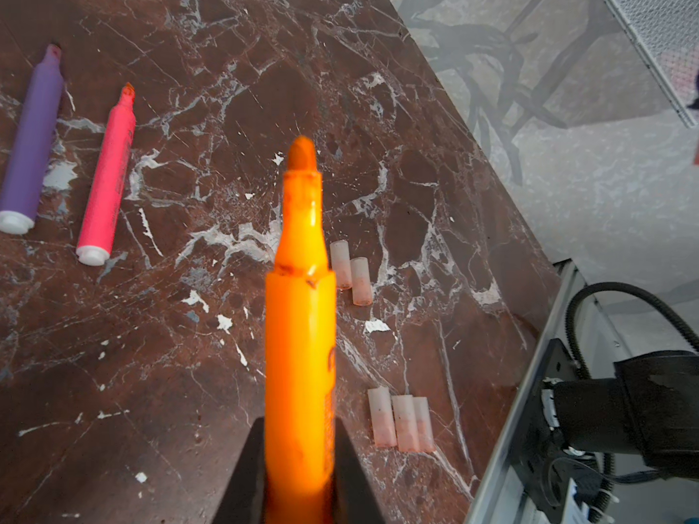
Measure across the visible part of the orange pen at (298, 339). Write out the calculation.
True size: about 1.4 cm
Opposite edges: (265, 339), (335, 340)
Apparent size = sqrt((335 - 265)^2 + (340 - 339)^2) = 70 px
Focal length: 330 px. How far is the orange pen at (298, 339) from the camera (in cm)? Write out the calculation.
Distance from the camera = focal length * true size / apparent size = 330 * 1.4 / 70 = 6.6 cm
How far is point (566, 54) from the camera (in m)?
0.489
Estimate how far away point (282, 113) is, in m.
0.310
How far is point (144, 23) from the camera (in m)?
0.261
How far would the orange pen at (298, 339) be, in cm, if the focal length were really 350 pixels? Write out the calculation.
Distance from the camera = focal length * true size / apparent size = 350 * 1.4 / 70 = 7.0 cm
